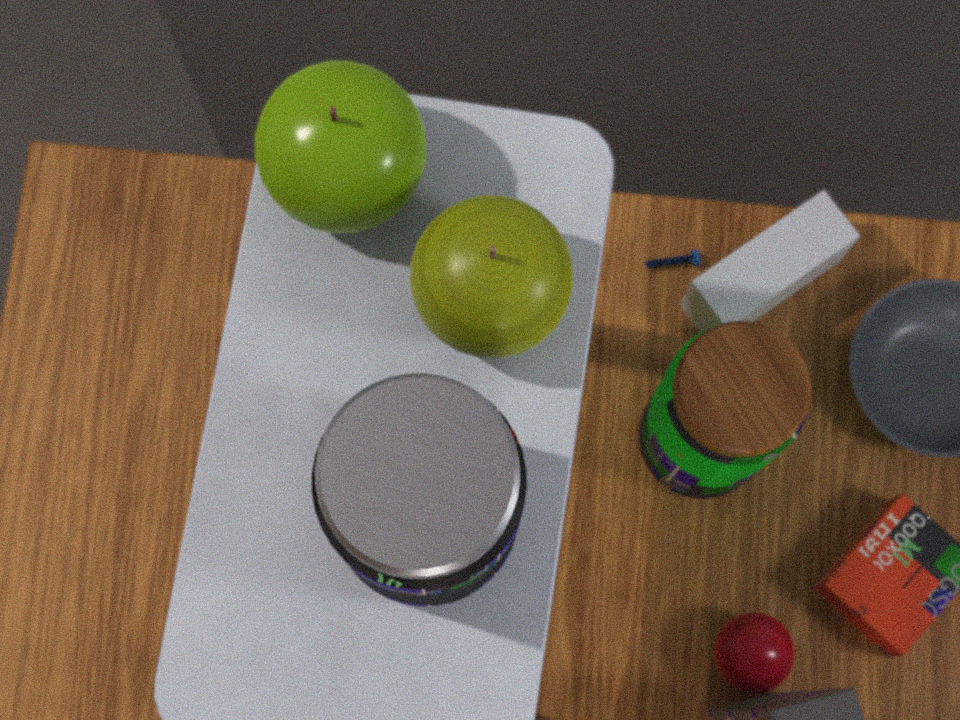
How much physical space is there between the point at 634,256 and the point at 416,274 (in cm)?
34.6

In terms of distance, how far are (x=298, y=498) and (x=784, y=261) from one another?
1.182 ft

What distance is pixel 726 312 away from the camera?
2.861 ft

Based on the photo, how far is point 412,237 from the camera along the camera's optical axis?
65.3 cm

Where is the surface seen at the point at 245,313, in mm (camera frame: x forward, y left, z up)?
(646, 94, 19)

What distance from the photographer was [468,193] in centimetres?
65.7

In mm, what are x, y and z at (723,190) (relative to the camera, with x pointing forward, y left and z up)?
(1599, -242, 169)

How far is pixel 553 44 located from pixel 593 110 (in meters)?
0.142

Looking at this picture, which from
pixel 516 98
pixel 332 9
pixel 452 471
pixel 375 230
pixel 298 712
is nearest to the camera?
pixel 452 471

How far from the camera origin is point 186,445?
0.907 meters

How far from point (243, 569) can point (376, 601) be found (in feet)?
0.175

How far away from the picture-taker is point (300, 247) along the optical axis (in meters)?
0.652

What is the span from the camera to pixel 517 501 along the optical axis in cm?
53.4

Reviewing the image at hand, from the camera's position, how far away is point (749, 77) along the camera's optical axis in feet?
4.328

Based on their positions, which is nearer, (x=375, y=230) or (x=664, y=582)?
(x=375, y=230)

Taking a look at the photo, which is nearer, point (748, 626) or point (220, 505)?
point (220, 505)

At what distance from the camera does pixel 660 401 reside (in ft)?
2.622
